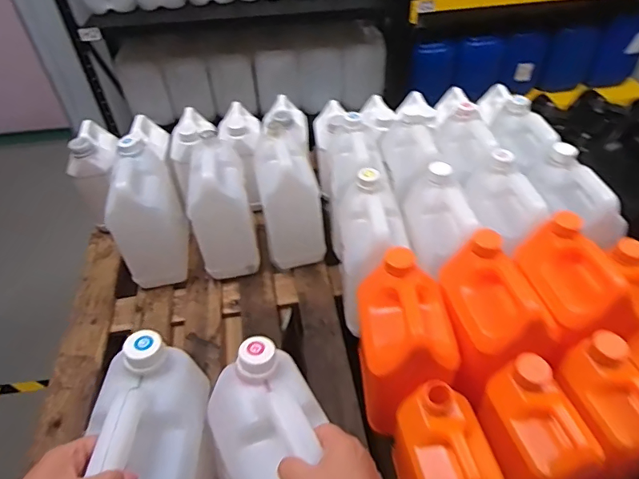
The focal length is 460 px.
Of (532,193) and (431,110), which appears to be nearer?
(532,193)

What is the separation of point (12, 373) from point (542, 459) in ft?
6.692

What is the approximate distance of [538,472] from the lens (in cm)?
59.4

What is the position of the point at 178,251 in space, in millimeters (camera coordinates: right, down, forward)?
(-331, 27, 1094)

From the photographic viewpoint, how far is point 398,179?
101.2 cm

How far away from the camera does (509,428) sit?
2.094ft

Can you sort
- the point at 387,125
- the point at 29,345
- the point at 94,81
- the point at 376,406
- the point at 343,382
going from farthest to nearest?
1. the point at 94,81
2. the point at 29,345
3. the point at 387,125
4. the point at 343,382
5. the point at 376,406

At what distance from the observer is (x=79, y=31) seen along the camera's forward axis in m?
2.099

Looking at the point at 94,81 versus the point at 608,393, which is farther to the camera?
the point at 94,81

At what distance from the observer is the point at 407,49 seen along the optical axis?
241.7cm

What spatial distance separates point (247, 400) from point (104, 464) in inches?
5.64

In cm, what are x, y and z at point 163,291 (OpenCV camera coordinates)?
(-36.4, 12.1, 108.4)

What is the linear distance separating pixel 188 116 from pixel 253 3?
1.408 metres

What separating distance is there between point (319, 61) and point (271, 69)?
0.263 m

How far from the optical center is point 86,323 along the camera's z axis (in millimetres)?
1032

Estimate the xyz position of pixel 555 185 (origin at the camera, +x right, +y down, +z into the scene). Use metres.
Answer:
(0.458, -0.105, 0.900)

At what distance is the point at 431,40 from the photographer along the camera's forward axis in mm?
2402

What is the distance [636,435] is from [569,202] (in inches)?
16.44

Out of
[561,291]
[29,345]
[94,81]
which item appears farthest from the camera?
[94,81]

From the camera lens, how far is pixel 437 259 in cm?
81.8

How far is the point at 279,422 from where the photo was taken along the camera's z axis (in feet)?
1.469

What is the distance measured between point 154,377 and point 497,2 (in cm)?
248.3
